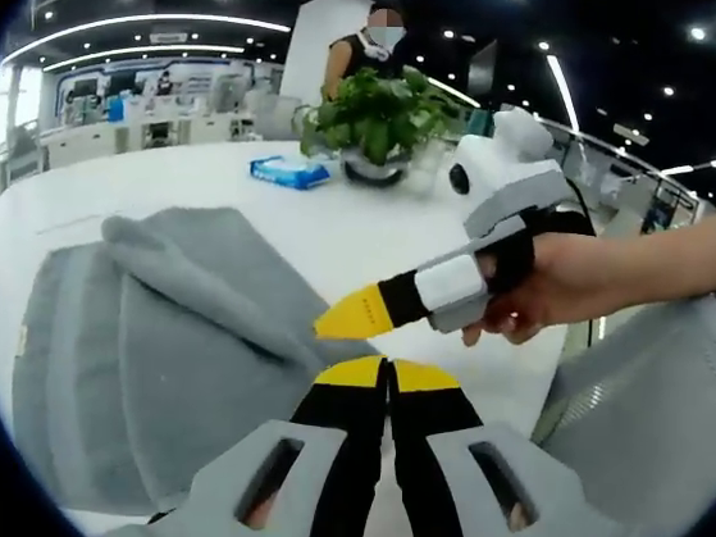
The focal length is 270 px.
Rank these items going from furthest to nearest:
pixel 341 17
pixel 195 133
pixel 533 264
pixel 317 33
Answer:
pixel 317 33, pixel 341 17, pixel 195 133, pixel 533 264

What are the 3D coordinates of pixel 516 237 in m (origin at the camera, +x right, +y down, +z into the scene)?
(0.081, -0.015, 0.121)

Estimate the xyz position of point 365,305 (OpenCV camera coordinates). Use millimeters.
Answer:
(4, 19, 136)

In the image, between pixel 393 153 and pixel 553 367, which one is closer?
pixel 553 367

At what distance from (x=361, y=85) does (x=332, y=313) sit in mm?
575

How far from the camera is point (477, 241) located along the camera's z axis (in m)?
0.127

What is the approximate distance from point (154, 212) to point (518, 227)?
47.7 cm

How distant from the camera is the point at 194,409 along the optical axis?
135 millimetres

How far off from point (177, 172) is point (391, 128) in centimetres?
51.5

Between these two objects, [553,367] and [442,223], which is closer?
[553,367]

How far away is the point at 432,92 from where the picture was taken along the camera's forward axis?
0.542 meters

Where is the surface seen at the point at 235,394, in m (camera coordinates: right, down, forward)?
(-0.080, 0.081, 0.149)

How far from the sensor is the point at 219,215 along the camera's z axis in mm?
320

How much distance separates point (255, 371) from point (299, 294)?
0.097 meters

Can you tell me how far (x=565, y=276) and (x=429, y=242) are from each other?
30.1 cm

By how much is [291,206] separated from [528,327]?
0.401m

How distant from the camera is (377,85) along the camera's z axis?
50.0 centimetres

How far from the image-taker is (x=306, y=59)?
9.302 ft

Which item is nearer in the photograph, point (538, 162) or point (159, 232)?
point (538, 162)

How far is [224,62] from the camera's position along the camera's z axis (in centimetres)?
386.8

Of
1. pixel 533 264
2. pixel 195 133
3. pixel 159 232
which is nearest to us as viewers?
pixel 533 264

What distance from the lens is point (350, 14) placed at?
7.652 ft

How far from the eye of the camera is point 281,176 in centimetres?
53.6
